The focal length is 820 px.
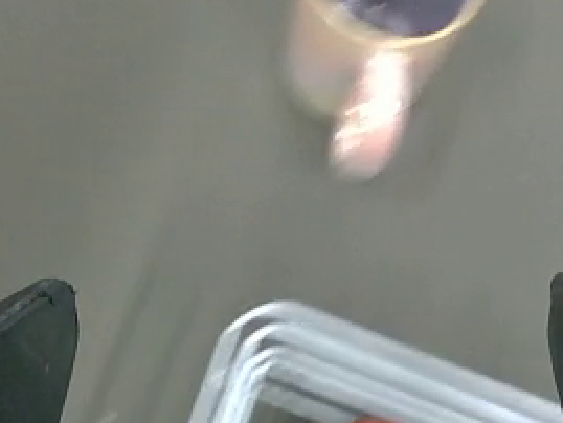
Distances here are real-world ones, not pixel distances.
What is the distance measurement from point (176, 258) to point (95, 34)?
14.3 cm

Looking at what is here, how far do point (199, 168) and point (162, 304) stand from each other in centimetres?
7.9

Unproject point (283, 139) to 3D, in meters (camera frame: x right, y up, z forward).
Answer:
(0.001, 0.042, 0.474)

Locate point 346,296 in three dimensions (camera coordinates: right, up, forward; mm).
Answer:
(36, -47, 453)

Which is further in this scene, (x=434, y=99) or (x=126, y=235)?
(x=434, y=99)

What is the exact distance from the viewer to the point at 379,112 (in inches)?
14.95

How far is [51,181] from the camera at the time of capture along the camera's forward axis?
1.494 ft

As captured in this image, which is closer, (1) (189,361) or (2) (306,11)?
(2) (306,11)

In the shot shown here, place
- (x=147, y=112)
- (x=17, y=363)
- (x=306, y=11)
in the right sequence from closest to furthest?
(x=17, y=363) → (x=306, y=11) → (x=147, y=112)

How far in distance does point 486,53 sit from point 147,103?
0.209 meters

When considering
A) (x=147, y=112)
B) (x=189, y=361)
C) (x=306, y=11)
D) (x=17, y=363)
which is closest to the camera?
(x=17, y=363)

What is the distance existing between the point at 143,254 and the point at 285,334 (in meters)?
0.089

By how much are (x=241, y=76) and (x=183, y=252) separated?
0.362 feet

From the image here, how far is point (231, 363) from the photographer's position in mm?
435

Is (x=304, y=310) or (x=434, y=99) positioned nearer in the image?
(x=304, y=310)

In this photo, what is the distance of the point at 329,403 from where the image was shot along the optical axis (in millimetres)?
437

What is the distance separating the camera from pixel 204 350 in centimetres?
43.9

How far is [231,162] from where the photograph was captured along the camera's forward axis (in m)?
0.468

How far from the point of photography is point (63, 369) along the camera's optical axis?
146 millimetres

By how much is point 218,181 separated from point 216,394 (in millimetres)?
118

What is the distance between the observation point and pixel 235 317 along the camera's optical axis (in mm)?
446

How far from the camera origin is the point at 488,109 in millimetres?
492

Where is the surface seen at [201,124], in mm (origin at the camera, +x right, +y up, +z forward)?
(-46, 50, 472)
